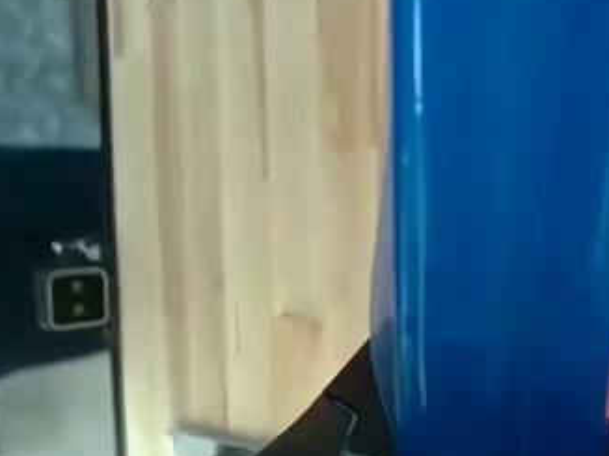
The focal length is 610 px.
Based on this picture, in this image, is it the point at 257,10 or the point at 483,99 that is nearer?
the point at 483,99

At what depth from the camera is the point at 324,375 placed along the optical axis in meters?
0.338

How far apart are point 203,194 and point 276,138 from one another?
80 millimetres

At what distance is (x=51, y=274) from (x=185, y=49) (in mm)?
200

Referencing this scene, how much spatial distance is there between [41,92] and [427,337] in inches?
85.88

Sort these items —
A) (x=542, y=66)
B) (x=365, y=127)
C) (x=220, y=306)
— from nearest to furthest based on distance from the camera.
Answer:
(x=542, y=66) → (x=365, y=127) → (x=220, y=306)

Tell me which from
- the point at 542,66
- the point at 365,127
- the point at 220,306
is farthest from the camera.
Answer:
the point at 220,306

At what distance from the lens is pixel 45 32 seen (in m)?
2.067

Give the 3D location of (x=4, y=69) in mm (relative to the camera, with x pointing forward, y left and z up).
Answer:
(1976, 900, 479)

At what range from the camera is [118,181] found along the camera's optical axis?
0.500 m

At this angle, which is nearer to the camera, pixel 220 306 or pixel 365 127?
pixel 365 127

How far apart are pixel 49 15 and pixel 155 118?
1868mm

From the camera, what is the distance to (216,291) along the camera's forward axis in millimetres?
410

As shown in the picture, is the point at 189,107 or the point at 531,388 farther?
the point at 189,107

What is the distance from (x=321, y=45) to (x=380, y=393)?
286mm

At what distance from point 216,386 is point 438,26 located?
0.386 meters

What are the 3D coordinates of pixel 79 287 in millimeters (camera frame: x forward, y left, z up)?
(492, 172, -47)

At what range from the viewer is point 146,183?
469mm

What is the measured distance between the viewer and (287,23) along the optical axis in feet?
1.158

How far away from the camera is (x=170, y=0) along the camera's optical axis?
0.440 metres

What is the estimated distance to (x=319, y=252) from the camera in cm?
33.8

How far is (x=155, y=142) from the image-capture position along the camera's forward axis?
45.7 cm

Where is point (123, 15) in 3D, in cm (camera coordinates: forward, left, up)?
(48.7, 13.5, 16.1)
